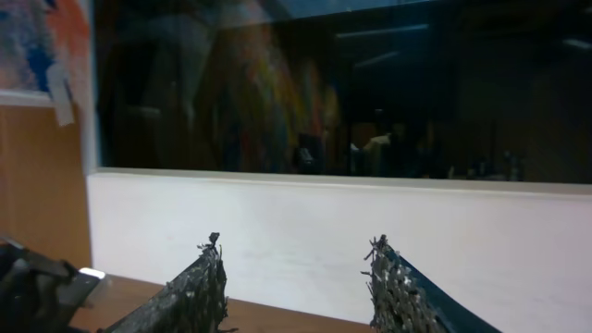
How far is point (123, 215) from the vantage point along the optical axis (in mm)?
1011

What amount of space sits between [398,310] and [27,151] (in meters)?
1.180

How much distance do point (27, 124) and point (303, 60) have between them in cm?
86.0

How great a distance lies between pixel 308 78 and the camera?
853 mm

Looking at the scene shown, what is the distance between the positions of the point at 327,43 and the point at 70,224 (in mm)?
1022

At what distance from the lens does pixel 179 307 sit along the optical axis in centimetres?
6.6

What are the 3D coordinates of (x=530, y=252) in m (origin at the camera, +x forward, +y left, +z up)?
(0.650, -0.520, -0.192)

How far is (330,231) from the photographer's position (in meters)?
0.787

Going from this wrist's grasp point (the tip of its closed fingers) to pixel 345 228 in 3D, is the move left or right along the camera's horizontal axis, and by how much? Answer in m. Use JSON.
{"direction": "right", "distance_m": 0.135}

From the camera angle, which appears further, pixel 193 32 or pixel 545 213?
pixel 193 32

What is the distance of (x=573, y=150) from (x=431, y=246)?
379 mm

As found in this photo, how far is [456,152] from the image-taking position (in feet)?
2.452

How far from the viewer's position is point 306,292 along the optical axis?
2.703 feet

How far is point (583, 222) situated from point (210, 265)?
0.826 metres

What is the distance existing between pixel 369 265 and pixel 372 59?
0.537m

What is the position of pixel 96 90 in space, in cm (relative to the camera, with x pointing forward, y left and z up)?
(108.2, 71.6, 27.4)

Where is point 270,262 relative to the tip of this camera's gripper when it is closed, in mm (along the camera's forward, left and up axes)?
(756, 64, -240)

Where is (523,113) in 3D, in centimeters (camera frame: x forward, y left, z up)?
(69.6, -53.9, 12.2)

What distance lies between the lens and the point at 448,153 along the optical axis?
75.4cm

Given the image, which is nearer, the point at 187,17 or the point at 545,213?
the point at 545,213

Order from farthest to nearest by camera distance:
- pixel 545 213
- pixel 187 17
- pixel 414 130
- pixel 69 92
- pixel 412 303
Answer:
pixel 69 92 > pixel 187 17 > pixel 414 130 > pixel 545 213 > pixel 412 303

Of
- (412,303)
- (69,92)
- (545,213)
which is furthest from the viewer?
(69,92)

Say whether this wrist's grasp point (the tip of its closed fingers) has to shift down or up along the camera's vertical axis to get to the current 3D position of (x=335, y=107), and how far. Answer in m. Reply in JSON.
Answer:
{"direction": "up", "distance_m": 0.195}

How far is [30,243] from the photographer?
90.5 centimetres

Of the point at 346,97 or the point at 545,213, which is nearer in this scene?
the point at 545,213

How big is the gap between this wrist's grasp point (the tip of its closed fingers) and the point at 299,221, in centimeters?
72.7

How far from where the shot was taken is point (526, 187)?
662mm
